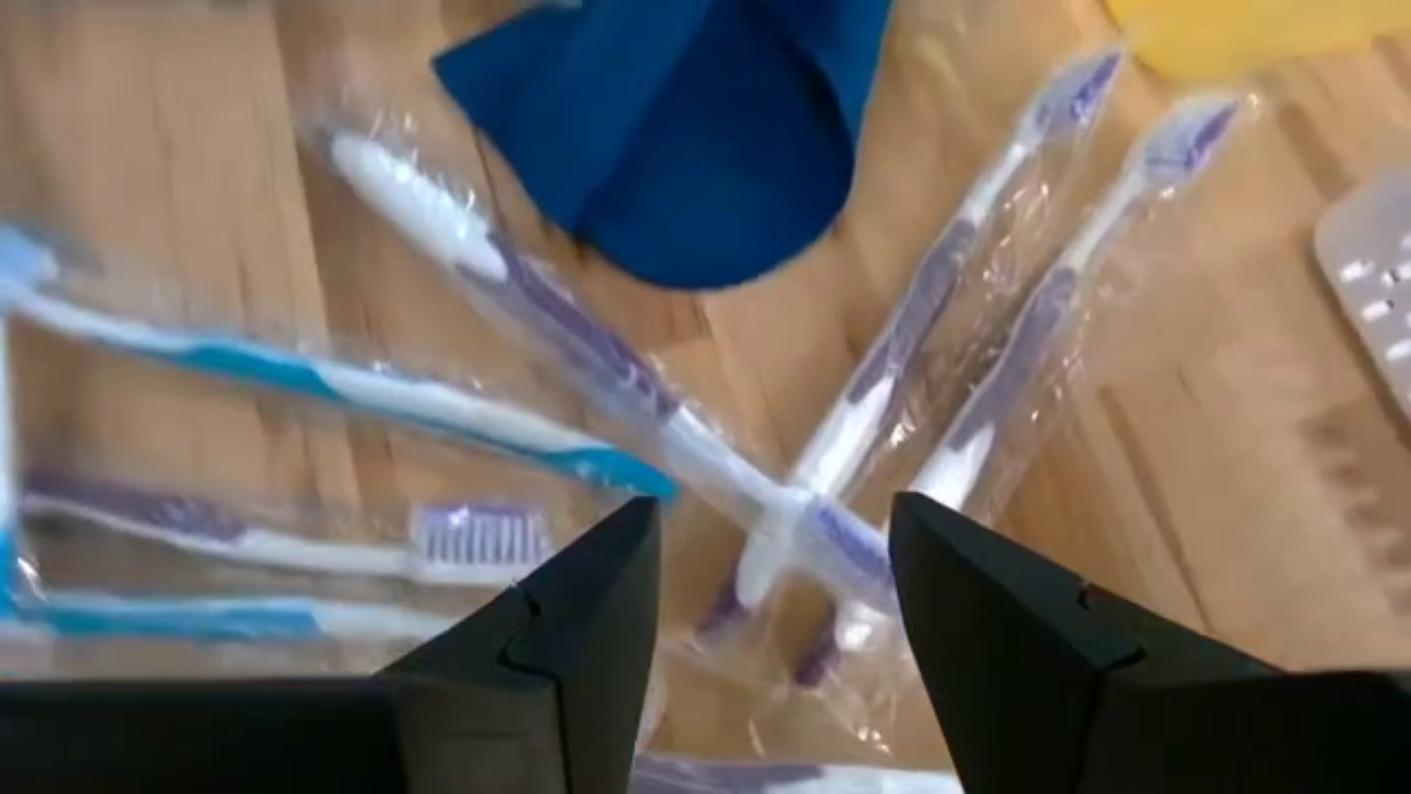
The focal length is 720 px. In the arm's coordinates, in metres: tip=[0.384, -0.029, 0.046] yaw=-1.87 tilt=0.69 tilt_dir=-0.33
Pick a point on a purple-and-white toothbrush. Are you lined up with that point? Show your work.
Purple-and-white toothbrush: at (598, 356)
Where the gripper would land if lowered vertically: (764, 555)
Offset right in the picture ≈ -0.038 m
Offset up in the picture ≈ 0.046 m
Picture right, in the arm's axes = (cos(yaw), sin(yaw)) = (cos(-1.87), sin(-1.87)) = (-0.295, -0.956)
Picture up, in the arm's axes = (-sin(yaw), cos(yaw)) = (0.956, -0.295)
Move = offset right × picture right + offset up × picture up = -0.038 × (-0.295, -0.956) + 0.046 × (0.956, -0.295) = (0.055, 0.023) m
Goal = tip + move = (0.384, -0.029) + (0.055, 0.023) = (0.439, -0.006) m
Distance to move = √(0.055² + 0.023²) = 0.060 m
Lined up (within 0.02 m)? 0.060 ≥ 0.02, so no
